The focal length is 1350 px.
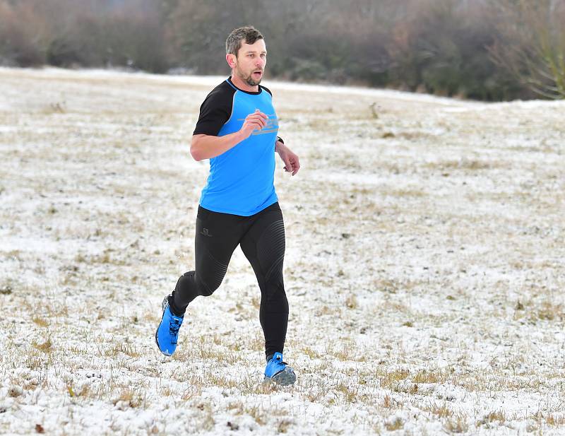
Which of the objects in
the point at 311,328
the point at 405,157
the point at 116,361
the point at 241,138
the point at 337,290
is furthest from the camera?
the point at 405,157

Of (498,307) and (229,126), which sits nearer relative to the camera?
(229,126)

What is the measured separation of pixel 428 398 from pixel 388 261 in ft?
37.7

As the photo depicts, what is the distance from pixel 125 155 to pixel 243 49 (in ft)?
83.7

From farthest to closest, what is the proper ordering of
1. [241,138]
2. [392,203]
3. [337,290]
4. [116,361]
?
[392,203] > [337,290] > [116,361] > [241,138]

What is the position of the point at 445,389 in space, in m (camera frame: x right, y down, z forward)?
(1.20, 1.26, 9.95)

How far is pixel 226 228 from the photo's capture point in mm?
9695

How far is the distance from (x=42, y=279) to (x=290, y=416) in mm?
10427

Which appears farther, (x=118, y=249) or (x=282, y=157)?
(x=118, y=249)

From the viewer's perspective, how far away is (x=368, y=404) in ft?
27.8

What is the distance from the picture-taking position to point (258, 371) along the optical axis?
10.2 metres

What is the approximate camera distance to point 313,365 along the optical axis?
11445 millimetres

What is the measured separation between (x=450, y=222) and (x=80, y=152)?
509 inches

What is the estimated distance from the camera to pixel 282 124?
42219 millimetres

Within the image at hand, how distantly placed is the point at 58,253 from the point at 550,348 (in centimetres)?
872

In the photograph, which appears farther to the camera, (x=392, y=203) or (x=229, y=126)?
(x=392, y=203)

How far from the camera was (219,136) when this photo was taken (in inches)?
357

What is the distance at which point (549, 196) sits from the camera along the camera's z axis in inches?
1083

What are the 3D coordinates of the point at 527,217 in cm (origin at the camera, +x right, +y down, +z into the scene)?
(457, -1, 2509)

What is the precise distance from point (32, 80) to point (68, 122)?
110ft

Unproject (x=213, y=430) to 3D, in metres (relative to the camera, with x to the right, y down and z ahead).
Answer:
(-0.37, 1.13, 7.18)

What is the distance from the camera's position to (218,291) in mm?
17781

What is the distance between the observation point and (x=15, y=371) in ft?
28.8
